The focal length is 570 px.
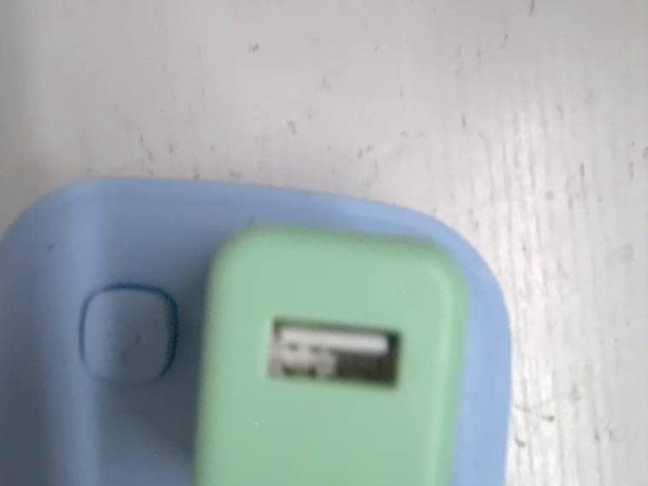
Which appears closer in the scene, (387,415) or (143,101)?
(387,415)

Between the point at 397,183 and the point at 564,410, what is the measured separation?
61 millimetres

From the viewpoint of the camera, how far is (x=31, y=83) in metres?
0.127

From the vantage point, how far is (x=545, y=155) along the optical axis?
0.445 feet

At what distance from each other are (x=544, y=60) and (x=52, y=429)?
12.4 cm

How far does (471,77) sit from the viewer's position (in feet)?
0.442

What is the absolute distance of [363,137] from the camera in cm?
13.3

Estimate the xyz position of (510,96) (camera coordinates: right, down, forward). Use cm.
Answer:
(4.0, -3.0, 13.5)

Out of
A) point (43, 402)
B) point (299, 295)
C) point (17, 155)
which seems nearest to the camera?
point (299, 295)

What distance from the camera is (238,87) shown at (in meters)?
0.130

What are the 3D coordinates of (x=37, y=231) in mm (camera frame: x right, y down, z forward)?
(-51, -2, 98)

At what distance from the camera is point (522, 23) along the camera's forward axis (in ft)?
0.446

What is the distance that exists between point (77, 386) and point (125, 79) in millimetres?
66

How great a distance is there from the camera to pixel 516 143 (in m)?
0.135

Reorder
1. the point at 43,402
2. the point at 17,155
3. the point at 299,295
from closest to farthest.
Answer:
the point at 299,295 → the point at 43,402 → the point at 17,155

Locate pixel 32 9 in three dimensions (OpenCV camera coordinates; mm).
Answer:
(-66, -49, 127)

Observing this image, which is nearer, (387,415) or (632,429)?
(387,415)

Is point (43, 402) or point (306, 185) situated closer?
point (43, 402)

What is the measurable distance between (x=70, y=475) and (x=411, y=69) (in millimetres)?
105

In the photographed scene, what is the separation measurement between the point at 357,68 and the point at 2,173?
0.083 m

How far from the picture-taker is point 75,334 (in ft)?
0.318

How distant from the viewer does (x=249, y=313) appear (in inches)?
2.18

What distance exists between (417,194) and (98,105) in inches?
2.93
